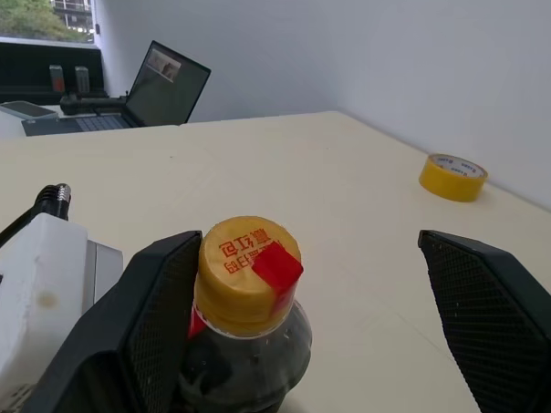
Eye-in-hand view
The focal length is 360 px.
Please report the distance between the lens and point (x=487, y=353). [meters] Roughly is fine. approx. 0.07 m
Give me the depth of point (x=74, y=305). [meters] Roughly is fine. approx. 0.09 m
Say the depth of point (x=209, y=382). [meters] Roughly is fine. approx. 0.11 m
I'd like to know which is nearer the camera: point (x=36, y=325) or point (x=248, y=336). point (x=36, y=325)
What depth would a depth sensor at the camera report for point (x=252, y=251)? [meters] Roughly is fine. approx. 0.10 m
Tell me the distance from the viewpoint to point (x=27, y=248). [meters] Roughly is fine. approx. 0.10 m
